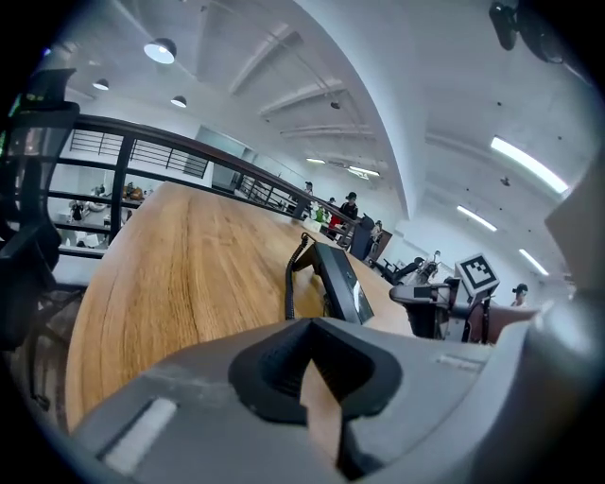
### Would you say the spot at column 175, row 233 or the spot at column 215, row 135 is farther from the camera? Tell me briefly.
It would be the spot at column 215, row 135.

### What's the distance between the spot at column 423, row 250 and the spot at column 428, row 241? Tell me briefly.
Straight line: 1.1 feet.

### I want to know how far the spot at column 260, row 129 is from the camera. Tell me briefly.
Approximately 16.0 feet.

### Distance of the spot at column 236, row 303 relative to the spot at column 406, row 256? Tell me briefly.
approx 18.3 feet

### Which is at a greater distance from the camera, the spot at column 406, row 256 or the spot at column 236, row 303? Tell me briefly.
The spot at column 406, row 256, by depth.

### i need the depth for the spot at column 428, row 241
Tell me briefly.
Roughly 13.0 feet.

